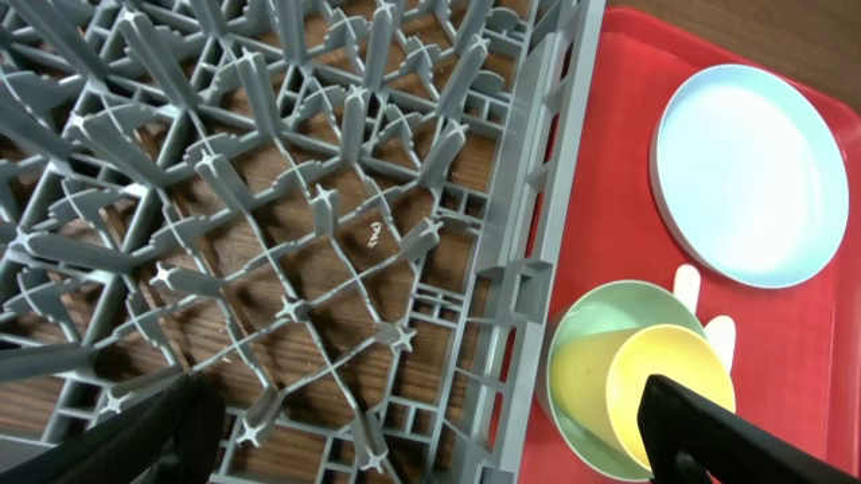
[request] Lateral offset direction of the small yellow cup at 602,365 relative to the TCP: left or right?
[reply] Right
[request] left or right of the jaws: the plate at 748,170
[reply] Right
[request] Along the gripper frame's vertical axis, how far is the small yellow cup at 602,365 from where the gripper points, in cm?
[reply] 8.5 centimeters down
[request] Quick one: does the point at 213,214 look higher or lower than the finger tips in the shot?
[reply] Higher
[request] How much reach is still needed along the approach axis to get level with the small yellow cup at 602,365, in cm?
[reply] 10.6 centimeters
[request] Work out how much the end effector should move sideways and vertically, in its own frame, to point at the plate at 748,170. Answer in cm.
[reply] 26.8 centimeters right, 3.3 centimeters down
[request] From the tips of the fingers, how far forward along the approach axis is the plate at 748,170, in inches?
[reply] 11.2 inches
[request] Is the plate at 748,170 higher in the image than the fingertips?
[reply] Yes
